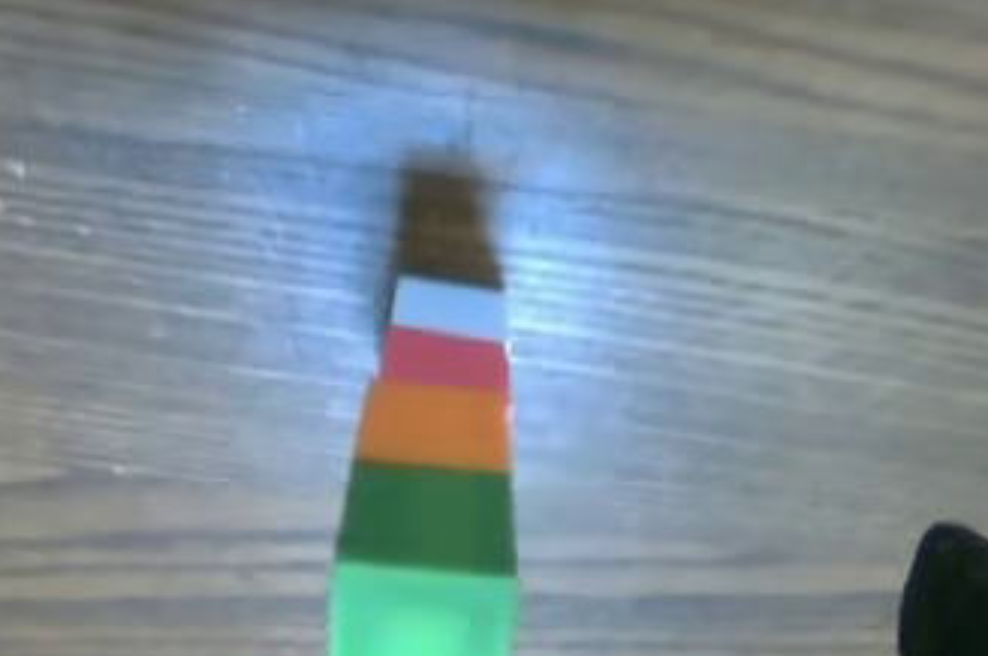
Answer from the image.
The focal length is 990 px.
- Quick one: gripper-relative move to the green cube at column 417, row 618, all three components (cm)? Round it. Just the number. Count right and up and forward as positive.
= [0, -3, 2]
